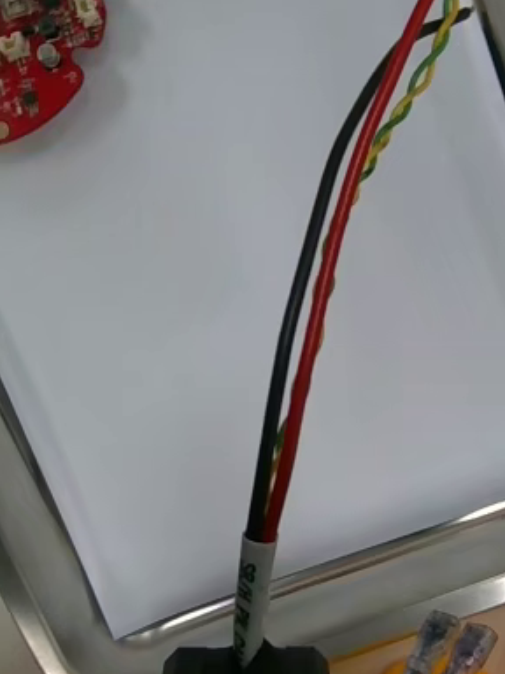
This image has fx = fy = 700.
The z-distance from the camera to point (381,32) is 24 cm.
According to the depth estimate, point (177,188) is 25 cm from the camera.
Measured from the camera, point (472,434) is 26 cm away.
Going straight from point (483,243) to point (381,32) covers 8 cm.
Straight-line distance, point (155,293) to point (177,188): 4 cm.
